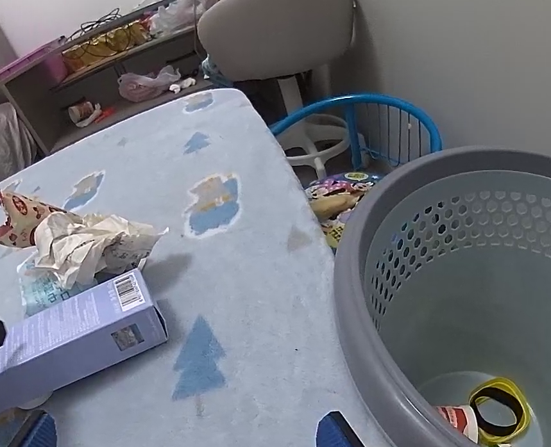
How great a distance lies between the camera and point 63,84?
1329 millimetres

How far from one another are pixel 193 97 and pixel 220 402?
52.6cm

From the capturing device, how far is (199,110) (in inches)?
21.23

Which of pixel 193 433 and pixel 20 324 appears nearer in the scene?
pixel 193 433

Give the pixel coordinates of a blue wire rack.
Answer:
(380, 120)

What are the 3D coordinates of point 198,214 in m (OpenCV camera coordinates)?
(-0.064, -0.008, 0.325)

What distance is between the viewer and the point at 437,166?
27.3cm

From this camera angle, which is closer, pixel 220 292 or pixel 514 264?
pixel 220 292

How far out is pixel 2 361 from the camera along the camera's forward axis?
178 mm

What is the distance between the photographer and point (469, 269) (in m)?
0.319

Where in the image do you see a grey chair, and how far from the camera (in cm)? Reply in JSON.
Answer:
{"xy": [277, 24], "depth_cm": 76.6}

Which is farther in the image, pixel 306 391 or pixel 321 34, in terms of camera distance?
pixel 321 34

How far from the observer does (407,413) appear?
0.444 feet

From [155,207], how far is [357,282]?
0.733ft

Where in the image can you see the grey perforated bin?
(373, 293)

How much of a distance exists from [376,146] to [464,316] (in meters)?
0.747

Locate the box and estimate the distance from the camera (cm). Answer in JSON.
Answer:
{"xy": [65, 344], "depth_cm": 18.9}

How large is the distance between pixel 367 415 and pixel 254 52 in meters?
0.801

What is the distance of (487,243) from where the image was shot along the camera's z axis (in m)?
0.308

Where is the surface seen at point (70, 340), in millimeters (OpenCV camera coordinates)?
(-113, 63, 190)

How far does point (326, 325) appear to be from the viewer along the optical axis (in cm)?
20.9

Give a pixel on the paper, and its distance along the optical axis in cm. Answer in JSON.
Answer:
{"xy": [91, 245], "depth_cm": 22.9}
